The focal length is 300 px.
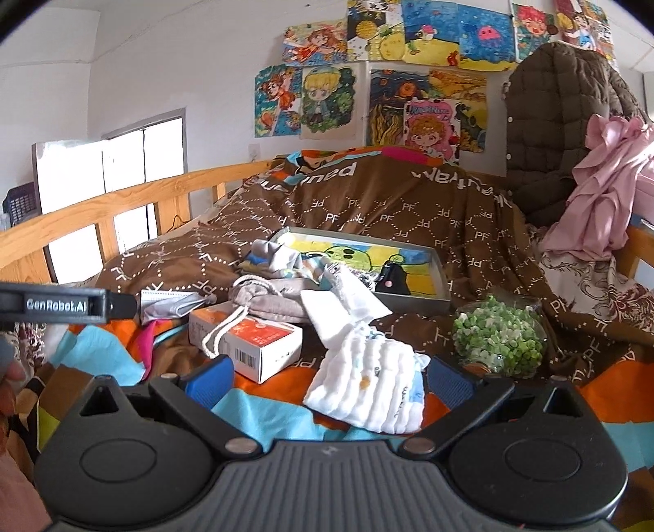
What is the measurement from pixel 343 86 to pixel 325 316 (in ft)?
3.973

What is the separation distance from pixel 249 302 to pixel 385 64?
1.247m

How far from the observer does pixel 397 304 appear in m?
0.457

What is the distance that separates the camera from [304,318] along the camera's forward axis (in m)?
0.369

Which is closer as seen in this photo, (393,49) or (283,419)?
(283,419)

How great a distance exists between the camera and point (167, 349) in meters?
0.316

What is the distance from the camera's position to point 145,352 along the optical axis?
298 millimetres

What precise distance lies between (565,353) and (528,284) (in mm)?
199

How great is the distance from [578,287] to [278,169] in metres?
1.079

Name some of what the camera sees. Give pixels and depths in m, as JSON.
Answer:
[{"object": "shallow picture tray", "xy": [444, 287], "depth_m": 0.511}, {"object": "white quilted cloth", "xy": [368, 393], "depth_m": 0.278}]

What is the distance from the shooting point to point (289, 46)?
3.609 feet

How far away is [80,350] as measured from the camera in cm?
23.9

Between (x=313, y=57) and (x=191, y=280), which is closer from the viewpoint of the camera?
(x=191, y=280)

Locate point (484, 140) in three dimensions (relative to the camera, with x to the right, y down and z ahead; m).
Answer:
(0.656, -0.615, 1.074)

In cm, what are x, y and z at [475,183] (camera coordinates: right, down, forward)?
(44.5, -31.1, 82.3)

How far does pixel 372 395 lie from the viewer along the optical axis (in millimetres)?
277

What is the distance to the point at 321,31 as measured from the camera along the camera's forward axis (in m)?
1.039

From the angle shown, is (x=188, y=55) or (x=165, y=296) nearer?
(x=165, y=296)
